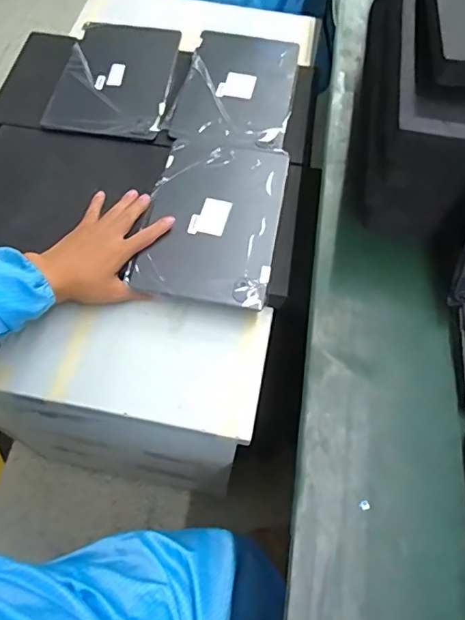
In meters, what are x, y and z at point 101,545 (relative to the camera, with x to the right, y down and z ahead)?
(-0.160, 0.288, 0.586)

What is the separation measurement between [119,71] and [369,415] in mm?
633

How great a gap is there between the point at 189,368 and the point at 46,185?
1.034 feet

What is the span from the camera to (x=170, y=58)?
78.1 cm

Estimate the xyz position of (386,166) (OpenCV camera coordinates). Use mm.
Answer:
(141, -132, 454)

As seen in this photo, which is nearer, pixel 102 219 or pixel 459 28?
pixel 459 28

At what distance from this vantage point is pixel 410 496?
40.5 centimetres

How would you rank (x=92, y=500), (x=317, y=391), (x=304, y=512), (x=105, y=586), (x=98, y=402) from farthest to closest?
1. (x=92, y=500)
2. (x=98, y=402)
3. (x=105, y=586)
4. (x=317, y=391)
5. (x=304, y=512)

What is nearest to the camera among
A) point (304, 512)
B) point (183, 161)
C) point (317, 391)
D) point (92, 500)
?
point (304, 512)

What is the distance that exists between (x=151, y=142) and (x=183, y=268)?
21.7cm

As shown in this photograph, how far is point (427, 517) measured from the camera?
0.398 m

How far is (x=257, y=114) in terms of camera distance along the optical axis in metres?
0.731

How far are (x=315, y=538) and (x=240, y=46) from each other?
2.442 ft

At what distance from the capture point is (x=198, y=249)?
622mm

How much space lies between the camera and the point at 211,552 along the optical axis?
1.871 ft

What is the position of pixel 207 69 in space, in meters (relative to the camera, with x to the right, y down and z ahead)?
(-0.039, -0.372, 0.767)

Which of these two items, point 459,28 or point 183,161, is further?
point 183,161

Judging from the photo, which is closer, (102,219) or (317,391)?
(317,391)

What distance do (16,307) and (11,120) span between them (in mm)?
367

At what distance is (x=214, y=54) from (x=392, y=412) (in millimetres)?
636

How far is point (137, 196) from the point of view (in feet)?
2.147

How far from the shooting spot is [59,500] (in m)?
1.032

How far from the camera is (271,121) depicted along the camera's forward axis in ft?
2.374
